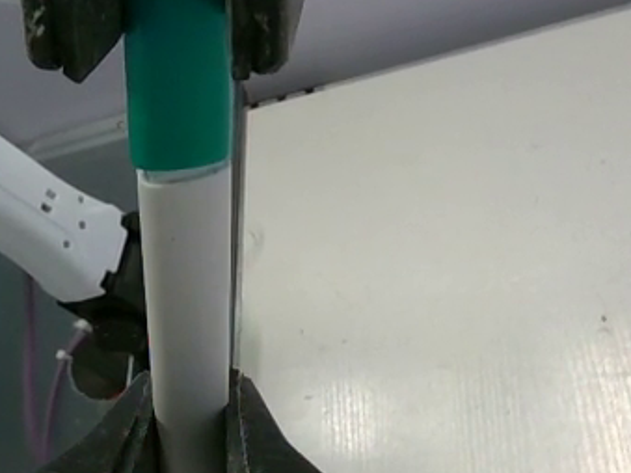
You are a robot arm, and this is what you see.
### depth check: the white pen @ (190, 341) beyond the point at (93, 375)?
No.

### I need the actual distance from the point at (473, 127) to the white pen @ (190, 341), not the on-screen one. Measure in millimetres. No need to be exact. Leave out the unit.
577

### what depth is the point at (4, 298) at
Measure in millimetres. No need to be exact. Leave out the unit.
718

### Is the point at (99, 136) nearer to the camera than the teal cap @ (175, 25), or the other way round?
teal cap @ (175, 25)

### Estimate the distance that separates the point at (609, 32) and the teal cap @ (175, 25). Measure in millimetres. No need to be exact. Leave out the unit.
661

### How far is the point at (609, 32) from me, looking through this camera in millimetres? No need to be exact. Leave out the unit.
671

### Is distance camera to the point at (473, 127) smaller than 370 mm?
No.

### Say the depth of the point at (577, 190). Measure in millimetres. No need to be exact. Leave out the unit.
596

